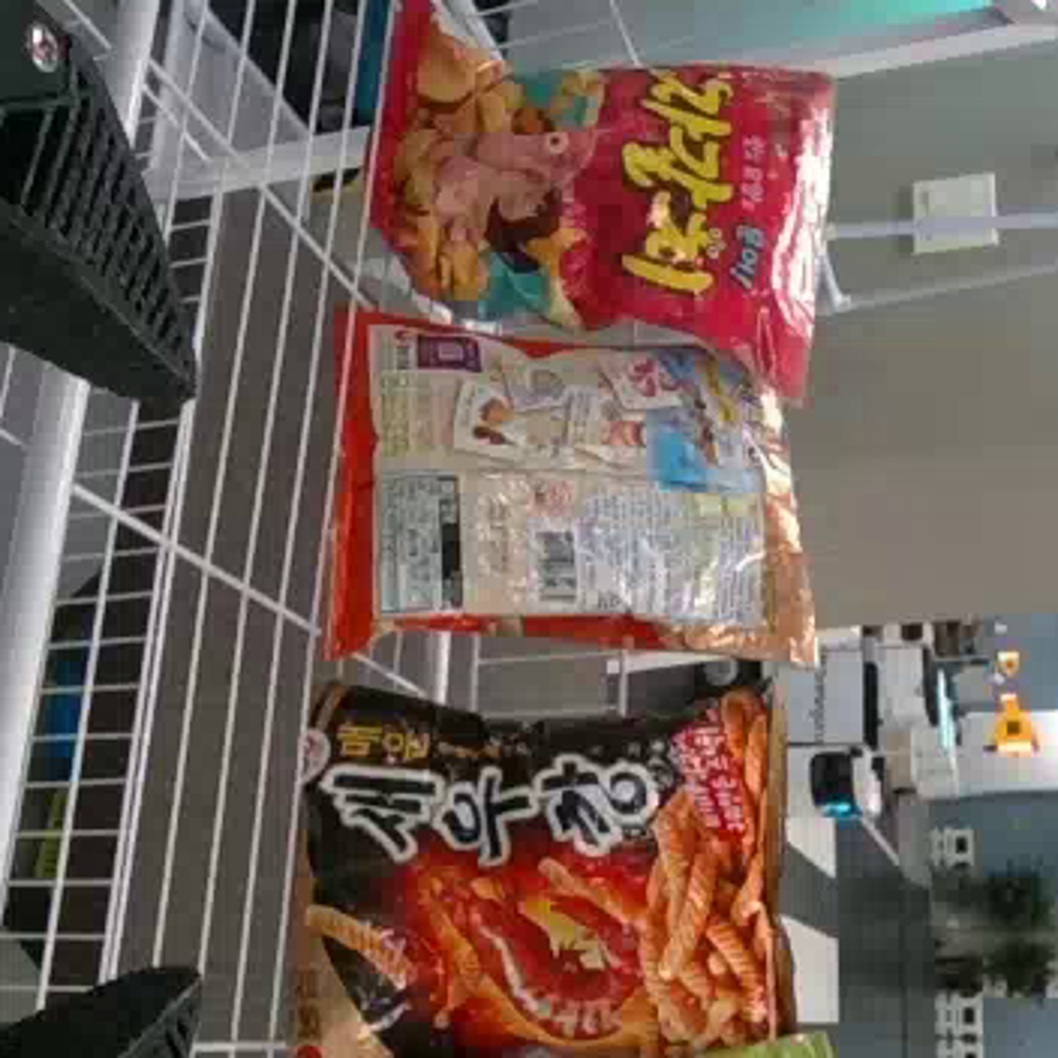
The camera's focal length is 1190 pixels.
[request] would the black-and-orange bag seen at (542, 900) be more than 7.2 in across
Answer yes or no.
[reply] No
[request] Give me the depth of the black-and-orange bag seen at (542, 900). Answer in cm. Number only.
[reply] 45.4
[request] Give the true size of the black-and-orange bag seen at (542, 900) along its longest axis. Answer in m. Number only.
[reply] 0.189
